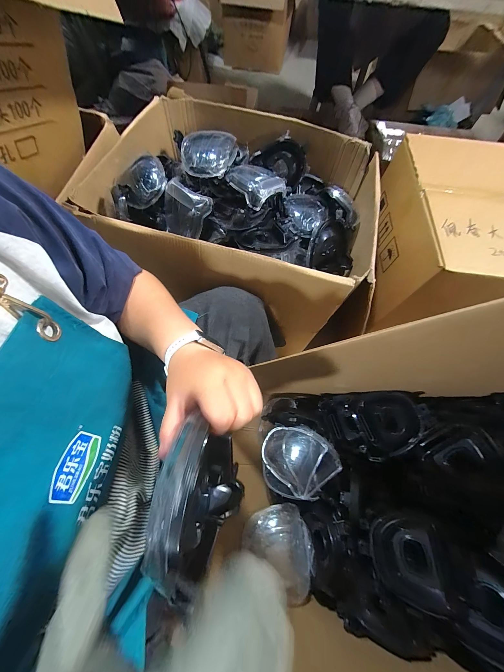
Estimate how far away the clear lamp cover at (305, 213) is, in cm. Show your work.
Opposite edges: (284, 214), (327, 214)
Actual size ≈ 11.7 cm
Apparent size = 327 − 284 = 43 px
Focal length ≈ 240 px
Depth = focal length × actual size ÷ apparent size = 240 × 11.7 ÷ 43 = 65.3 cm
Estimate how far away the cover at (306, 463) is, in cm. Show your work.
Opposite edges: (262, 463), (341, 463)
Actual size ≈ 18.3 cm
Apparent size = 341 − 262 = 79 px
Depth = focal length × actual size ÷ apparent size = 240 × 18.3 ÷ 79 = 55.6 cm
